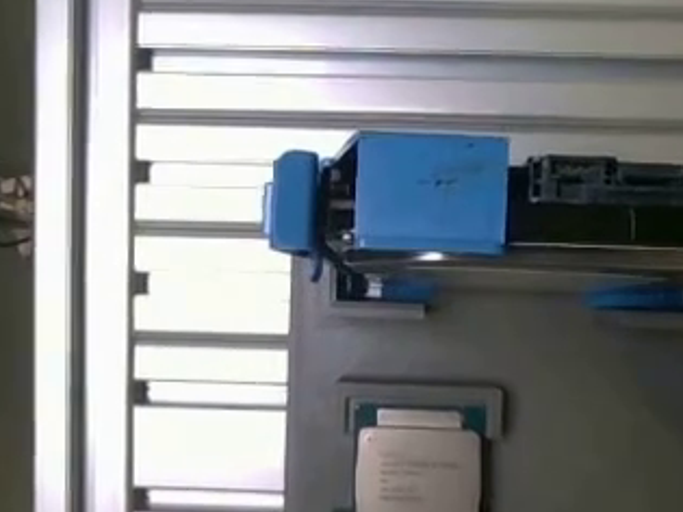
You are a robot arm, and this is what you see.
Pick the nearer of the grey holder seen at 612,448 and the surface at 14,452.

the grey holder seen at 612,448

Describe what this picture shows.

A view from above shows a blue and black mechanical device over a grey plate holding a computer processor, set on a slotted metal surface.

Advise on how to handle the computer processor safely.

Hold it gently by its edges and avoid touching the contacts underneath.

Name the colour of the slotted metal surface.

Silver and white

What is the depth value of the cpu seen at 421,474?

28.5cm

